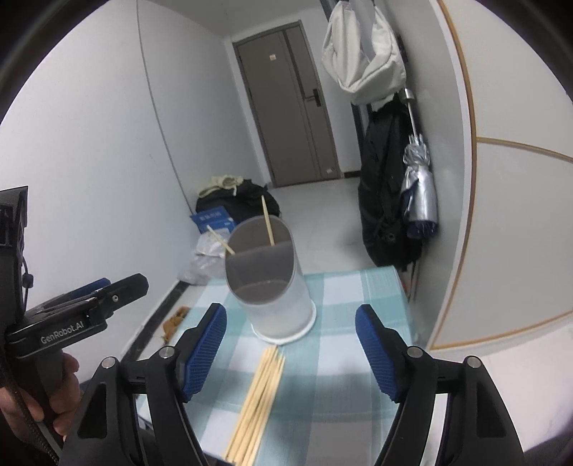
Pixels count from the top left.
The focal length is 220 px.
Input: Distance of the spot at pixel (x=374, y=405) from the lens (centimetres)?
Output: 21.0 cm
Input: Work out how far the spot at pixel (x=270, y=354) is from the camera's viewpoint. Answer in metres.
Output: 0.324 m
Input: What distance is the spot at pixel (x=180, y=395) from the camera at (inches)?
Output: 2.4 in
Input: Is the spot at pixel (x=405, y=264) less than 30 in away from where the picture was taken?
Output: yes
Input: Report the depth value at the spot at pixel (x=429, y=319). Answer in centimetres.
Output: 49.4 cm
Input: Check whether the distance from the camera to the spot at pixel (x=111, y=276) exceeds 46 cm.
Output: yes
